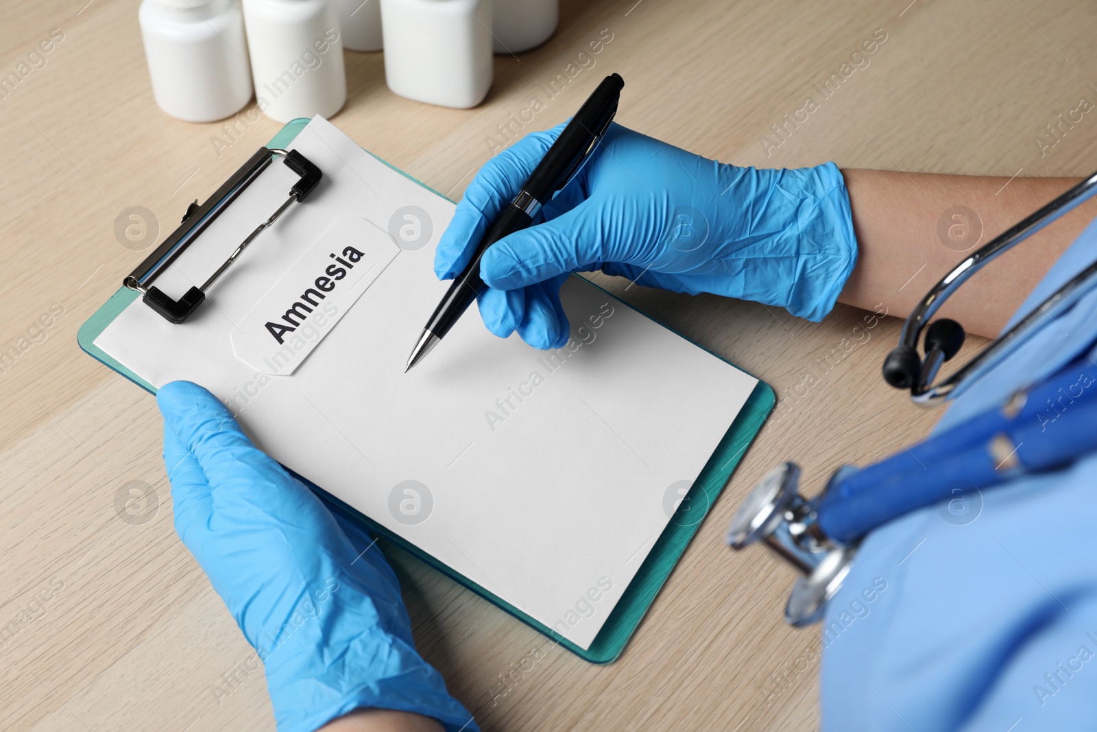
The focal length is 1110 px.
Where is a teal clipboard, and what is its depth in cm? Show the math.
Position in the image: (647, 570)
Endpoints: (99, 312), (685, 542)
Size in pixels = √((685 − 99)² + (542 − 312)²) = 630 px
Real size ≈ 25.6 cm
Depth = focal length × real size / size in pixels = 1110 × 25.6 / 630 = 45.1 cm
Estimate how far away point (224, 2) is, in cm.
50.2
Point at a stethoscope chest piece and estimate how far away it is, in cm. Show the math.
Position in the image: (792, 541)
Endpoints: (762, 479), (825, 605)
Size in pixels = √((825 − 762)² + (605 − 479)²) = 141 px
Real size ≈ 3.9 cm
Depth = focal length × real size / size in pixels = 1110 × 3.9 / 141 = 30.7 cm
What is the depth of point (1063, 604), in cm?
28.8
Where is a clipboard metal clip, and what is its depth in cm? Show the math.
Position in the image: (203, 221)
Endpoints: (142, 298), (299, 154)
Size in pixels = √((299 − 142)² + (298 − 154)²) = 213 px
Real size ≈ 9.2 cm
Depth = focal length × real size / size in pixels = 1110 × 9.2 / 213 = 47.9 cm
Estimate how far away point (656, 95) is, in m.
0.57
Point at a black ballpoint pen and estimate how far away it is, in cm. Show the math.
Position in the image: (526, 205)
Endpoints: (404, 370), (621, 78)
Size in pixels = √((621 − 404)² + (370 − 78)²) = 364 px
Real size ≈ 15.3 cm
Depth = focal length × real size / size in pixels = 1110 × 15.3 / 364 = 46.7 cm
